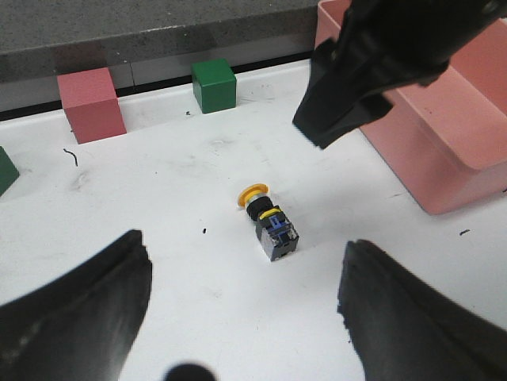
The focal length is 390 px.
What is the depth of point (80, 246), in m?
0.392
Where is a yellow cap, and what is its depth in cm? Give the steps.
Location: (259, 188)
Edge pixels: (237, 202), (265, 185)
Apparent span = √((265 - 237)² + (202 - 185)²) = 33 px
True span ≈ 3.5 cm
Depth = focal length · true span / apparent span = 390 · 3.5 / 33 = 41.4 cm
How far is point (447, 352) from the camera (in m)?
0.067
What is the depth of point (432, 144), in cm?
40.0
